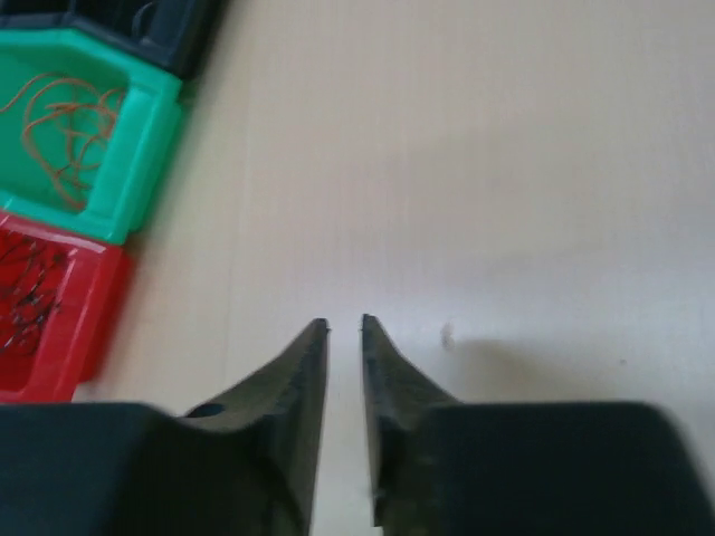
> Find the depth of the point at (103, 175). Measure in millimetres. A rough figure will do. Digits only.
287
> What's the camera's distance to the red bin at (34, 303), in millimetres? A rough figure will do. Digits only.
359
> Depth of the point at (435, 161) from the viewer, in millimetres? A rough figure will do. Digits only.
221
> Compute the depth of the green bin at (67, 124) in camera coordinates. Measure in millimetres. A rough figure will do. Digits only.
384
